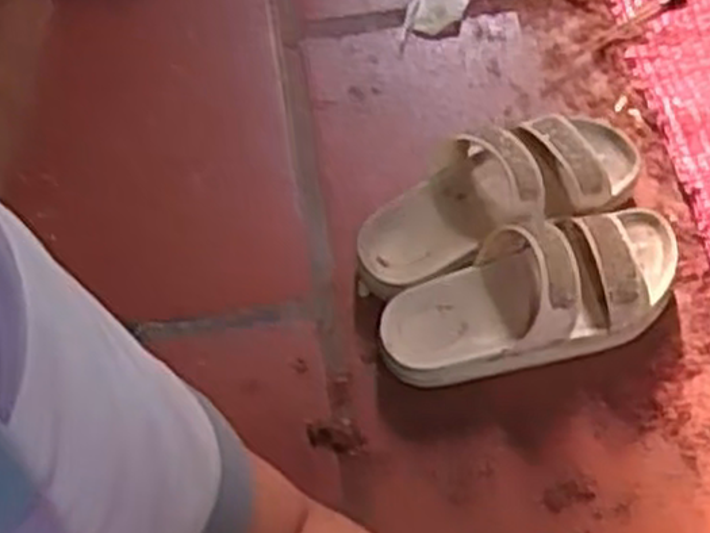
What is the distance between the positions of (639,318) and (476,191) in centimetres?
15.2

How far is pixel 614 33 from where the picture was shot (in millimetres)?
891

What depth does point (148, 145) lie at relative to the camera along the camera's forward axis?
87.4cm

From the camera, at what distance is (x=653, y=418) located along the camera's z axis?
0.733 meters

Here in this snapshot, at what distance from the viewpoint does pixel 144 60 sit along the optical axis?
35.20 inches

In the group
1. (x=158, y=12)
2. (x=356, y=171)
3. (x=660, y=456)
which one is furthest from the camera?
(x=158, y=12)

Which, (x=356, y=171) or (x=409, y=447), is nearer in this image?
(x=409, y=447)

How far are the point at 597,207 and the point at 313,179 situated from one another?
8.82 inches

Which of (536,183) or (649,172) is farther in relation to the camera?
(649,172)

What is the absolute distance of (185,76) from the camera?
0.893 metres

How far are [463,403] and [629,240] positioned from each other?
0.173 metres

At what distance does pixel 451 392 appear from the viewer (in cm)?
75.2

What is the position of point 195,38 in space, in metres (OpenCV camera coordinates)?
(-0.136, -0.195, 0.911)

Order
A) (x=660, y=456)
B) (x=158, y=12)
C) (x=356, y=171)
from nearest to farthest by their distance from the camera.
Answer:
(x=660, y=456)
(x=356, y=171)
(x=158, y=12)

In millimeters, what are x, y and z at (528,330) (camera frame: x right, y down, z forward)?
(121, 45, 727)

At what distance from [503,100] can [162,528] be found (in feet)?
2.119

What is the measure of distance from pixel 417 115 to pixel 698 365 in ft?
0.986

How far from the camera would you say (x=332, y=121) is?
866 millimetres

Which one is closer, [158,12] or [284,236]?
[284,236]

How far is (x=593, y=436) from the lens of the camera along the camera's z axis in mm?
730

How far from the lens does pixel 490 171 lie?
2.562 ft

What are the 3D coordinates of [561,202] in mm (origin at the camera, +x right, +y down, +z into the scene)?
(156, -48, 781)

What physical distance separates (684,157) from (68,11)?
53.3cm
